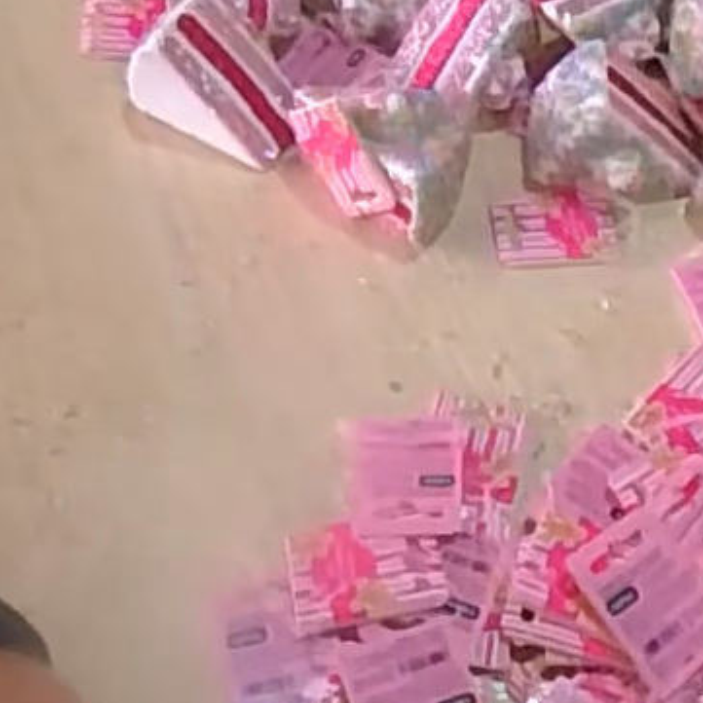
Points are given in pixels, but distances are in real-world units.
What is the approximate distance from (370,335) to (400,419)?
0.058 metres

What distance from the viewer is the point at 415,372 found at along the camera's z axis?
1.816 feet

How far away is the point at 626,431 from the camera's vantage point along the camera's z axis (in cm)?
52.0

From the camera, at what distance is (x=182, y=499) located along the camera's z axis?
0.515 meters

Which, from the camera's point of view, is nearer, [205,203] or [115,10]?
[205,203]

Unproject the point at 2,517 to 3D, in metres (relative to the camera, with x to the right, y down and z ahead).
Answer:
(-0.150, 0.071, 0.515)

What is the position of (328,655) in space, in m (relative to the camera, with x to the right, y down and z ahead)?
(-0.009, 0.120, 0.471)

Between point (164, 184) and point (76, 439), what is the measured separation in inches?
6.16

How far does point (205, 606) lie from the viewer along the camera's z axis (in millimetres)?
486

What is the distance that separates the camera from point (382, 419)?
0.528 meters

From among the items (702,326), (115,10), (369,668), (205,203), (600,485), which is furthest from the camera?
(115,10)

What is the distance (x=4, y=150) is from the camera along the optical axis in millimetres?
635

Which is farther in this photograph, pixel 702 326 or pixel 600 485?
pixel 702 326

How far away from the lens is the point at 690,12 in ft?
1.987

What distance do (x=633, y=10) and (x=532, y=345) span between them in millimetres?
197

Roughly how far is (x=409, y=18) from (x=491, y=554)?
12.26 inches

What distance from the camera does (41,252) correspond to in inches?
23.71

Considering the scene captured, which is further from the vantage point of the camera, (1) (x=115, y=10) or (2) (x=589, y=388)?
(1) (x=115, y=10)

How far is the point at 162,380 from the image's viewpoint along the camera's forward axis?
55.6 centimetres

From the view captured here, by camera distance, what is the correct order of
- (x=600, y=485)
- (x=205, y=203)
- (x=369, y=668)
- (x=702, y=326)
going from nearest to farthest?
(x=369, y=668) < (x=600, y=485) < (x=702, y=326) < (x=205, y=203)

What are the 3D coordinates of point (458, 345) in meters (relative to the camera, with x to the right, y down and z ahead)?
(0.052, -0.003, 0.562)

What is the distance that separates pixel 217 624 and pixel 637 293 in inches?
10.02

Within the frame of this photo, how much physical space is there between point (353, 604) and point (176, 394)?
13.9cm
